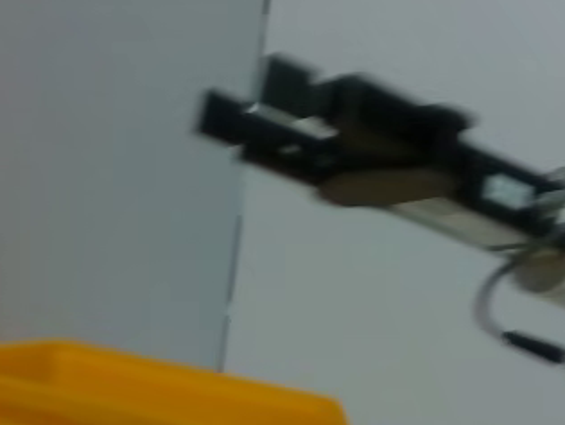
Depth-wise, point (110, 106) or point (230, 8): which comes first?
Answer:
Point (110, 106).
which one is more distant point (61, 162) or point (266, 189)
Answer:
Point (266, 189).
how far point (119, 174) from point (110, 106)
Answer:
5.1 cm.
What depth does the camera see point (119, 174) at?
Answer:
78.9 cm.
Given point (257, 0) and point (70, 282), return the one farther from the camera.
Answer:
Point (257, 0).
